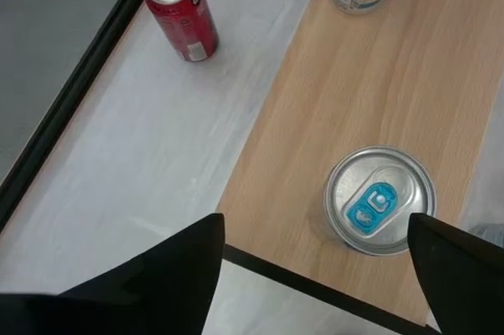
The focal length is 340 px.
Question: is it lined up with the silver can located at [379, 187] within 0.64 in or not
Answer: No.

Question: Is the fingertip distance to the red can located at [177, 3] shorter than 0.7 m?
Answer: Yes.

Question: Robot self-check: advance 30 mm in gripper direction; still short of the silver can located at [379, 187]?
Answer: Yes.

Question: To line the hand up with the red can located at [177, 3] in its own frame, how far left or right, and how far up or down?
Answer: 4.9 in to the left and 3.9 in up.

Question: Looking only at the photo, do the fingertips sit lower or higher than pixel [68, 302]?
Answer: Higher.

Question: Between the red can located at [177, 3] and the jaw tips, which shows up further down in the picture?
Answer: The jaw tips.

